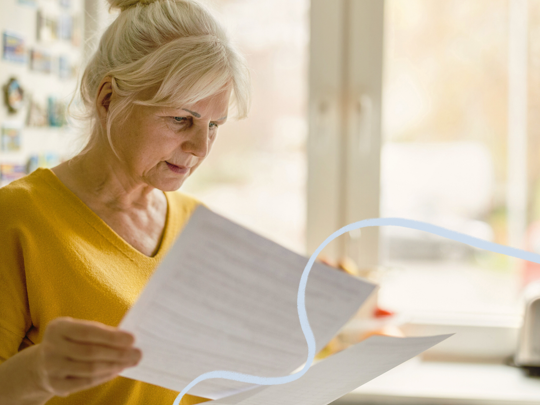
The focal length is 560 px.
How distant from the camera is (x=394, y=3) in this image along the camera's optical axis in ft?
4.95

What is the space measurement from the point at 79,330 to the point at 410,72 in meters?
1.27

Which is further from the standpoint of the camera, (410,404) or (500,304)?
(500,304)

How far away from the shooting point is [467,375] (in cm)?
145

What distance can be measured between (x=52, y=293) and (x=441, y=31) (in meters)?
1.25

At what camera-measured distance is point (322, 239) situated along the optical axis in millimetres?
1527

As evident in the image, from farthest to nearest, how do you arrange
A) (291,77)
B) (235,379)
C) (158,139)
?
1. (291,77)
2. (158,139)
3. (235,379)

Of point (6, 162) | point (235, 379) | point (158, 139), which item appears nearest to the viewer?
point (235, 379)

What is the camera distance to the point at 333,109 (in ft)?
4.90

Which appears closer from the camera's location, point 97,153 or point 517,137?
point 97,153

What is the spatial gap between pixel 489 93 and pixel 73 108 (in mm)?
1120

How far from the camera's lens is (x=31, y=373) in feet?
1.68

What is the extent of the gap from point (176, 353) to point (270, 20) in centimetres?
117

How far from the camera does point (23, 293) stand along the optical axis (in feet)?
2.31

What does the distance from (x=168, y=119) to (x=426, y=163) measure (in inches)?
38.2

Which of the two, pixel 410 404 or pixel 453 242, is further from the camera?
pixel 453 242

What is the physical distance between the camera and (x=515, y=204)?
62.4 inches

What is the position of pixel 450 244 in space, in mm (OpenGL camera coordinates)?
(497, -115, -1602)

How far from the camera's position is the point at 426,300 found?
5.28 feet

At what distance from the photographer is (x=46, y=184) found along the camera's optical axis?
787 mm

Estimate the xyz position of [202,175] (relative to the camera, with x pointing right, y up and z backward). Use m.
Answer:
(-0.19, 0.08, -1.57)

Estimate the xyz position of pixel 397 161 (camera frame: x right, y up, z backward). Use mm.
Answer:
(341, 111, -1550)

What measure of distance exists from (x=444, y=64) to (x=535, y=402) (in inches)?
33.7
